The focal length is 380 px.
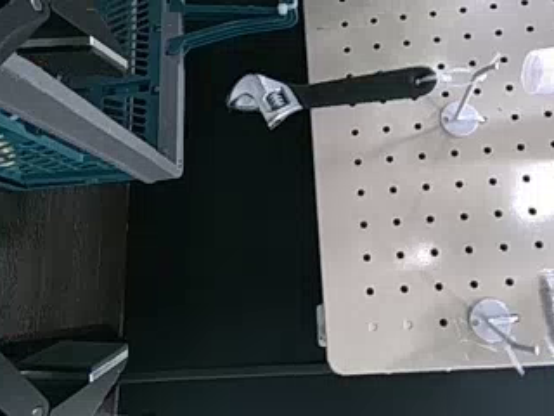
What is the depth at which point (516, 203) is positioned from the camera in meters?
0.23

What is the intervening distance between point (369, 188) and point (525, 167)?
104mm

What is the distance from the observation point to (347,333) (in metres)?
0.24

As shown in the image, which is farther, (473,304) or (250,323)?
(250,323)

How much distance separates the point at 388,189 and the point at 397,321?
86 millimetres

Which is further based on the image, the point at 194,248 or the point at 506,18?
the point at 194,248

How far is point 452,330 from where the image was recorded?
0.743 ft

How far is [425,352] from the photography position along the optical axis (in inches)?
8.92

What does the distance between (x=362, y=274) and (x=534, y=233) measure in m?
0.11

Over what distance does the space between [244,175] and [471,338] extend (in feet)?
0.75

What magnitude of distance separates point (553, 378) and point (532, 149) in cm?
15.5

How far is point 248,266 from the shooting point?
33.7 cm

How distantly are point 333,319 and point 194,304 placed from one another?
0.15 metres

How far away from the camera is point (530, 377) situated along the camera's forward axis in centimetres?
24.1

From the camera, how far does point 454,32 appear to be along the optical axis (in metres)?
0.26

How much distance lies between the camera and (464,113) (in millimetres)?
246

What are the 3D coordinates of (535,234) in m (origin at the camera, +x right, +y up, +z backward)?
(0.166, -0.017, -0.227)

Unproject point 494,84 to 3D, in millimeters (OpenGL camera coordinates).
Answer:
(150, 86, -246)

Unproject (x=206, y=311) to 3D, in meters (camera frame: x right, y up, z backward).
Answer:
(-0.061, -0.091, -0.340)

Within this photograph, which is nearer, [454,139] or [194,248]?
[454,139]

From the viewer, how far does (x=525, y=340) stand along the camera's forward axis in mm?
218
